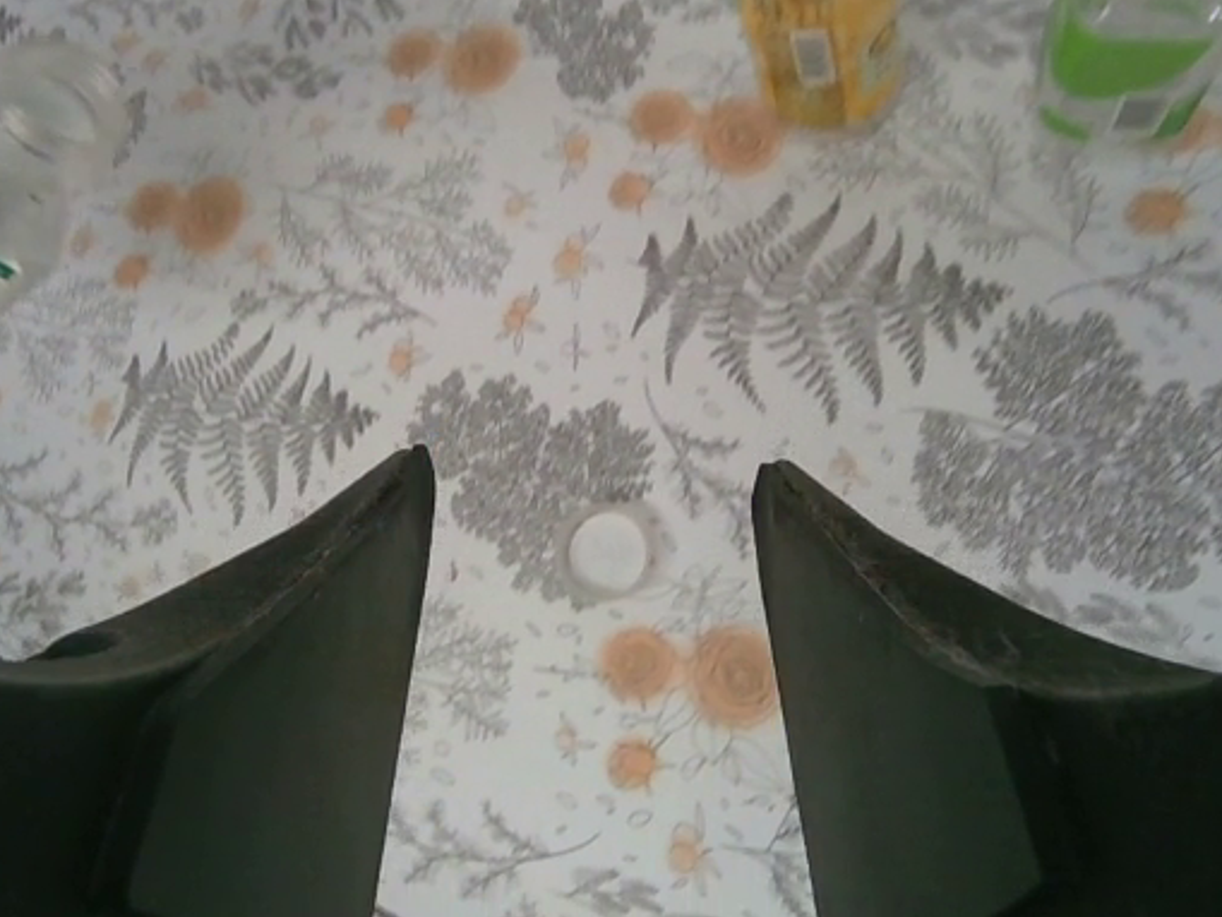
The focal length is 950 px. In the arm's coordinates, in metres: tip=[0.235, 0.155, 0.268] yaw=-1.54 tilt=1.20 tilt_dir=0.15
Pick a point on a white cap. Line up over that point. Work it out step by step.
White cap: pixel (611, 548)
Where the gripper would land: (783, 585)
Gap right in the image ≈ -0.072 m
Gap up in the image ≈ 0.017 m
Image right, in the arm's axes = (cos(yaw), sin(yaw)) = (cos(-1.54), sin(-1.54)) = (0.031, -1.000)
Image up, in the arm's axes = (-sin(yaw), cos(yaw)) = (1.000, 0.031)
Move = gap right × image right + gap up × image up = -0.072 × (0.031, -1.000) + 0.017 × (1.000, 0.031) = (0.015, 0.073) m
Target = tip + move = (0.235, 0.155) + (0.015, 0.073) = (0.250, 0.228) m
Distance to move = √(0.015² + 0.073²) = 0.075 m
Already lined up (within 0.02 m)? 0.075 ≥ 0.02, so no
